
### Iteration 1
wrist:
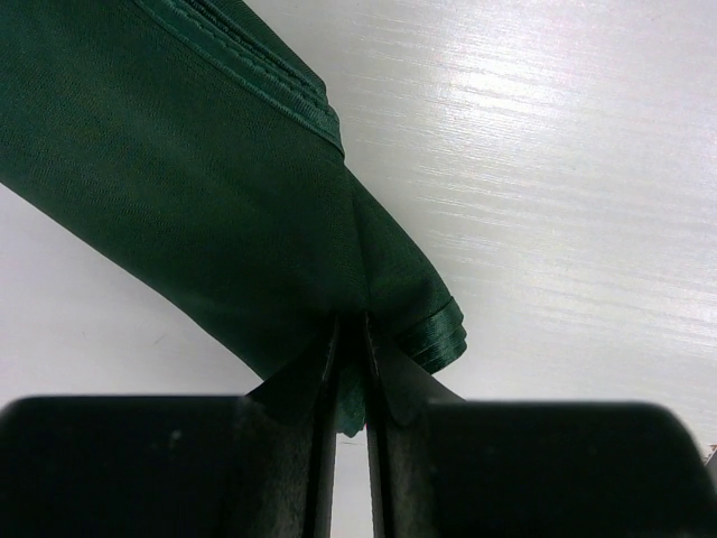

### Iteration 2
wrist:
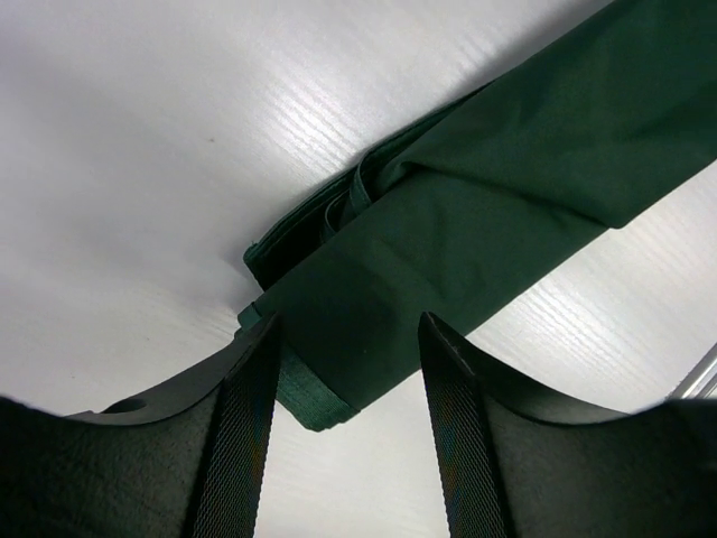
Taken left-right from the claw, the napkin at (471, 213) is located 4.6cm to the right.
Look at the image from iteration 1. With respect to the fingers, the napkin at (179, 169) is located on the left.
